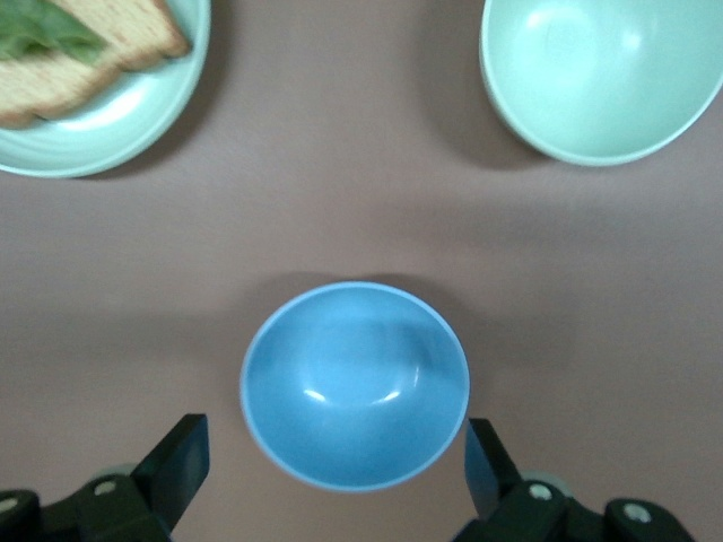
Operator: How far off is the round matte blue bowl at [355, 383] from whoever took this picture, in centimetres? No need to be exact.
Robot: 31 cm
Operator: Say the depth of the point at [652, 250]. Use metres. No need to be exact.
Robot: 0.30 m
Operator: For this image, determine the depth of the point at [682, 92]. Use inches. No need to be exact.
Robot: 10 in
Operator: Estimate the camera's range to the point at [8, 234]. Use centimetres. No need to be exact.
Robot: 29 cm
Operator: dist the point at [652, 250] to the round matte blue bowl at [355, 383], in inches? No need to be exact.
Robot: 9 in
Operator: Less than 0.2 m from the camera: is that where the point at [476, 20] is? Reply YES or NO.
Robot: NO
